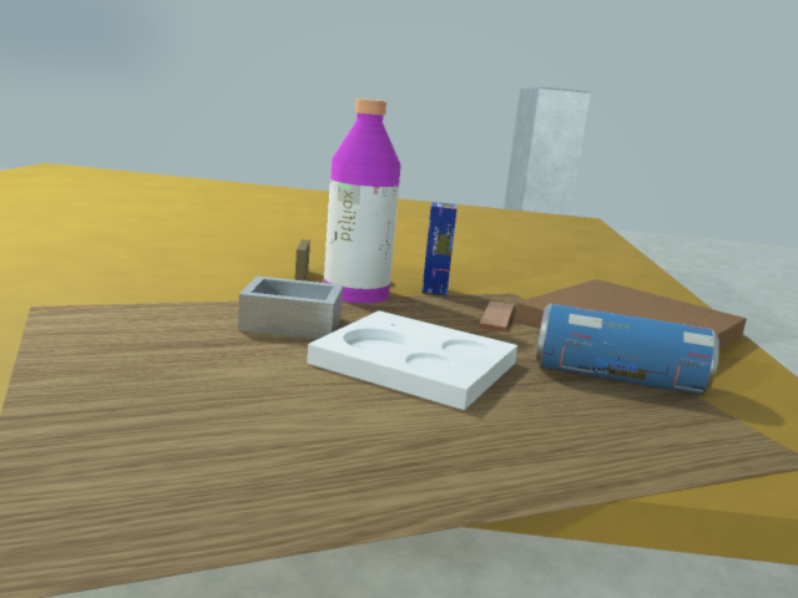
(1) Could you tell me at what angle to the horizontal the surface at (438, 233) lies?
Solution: 90°
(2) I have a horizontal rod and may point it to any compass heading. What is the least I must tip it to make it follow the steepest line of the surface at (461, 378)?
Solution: 0°
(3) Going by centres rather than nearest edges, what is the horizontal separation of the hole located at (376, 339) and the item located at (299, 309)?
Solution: 4 inches
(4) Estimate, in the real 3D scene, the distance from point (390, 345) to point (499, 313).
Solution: 7 inches
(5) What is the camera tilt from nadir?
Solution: 73°
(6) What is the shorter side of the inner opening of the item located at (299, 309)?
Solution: 2 inches
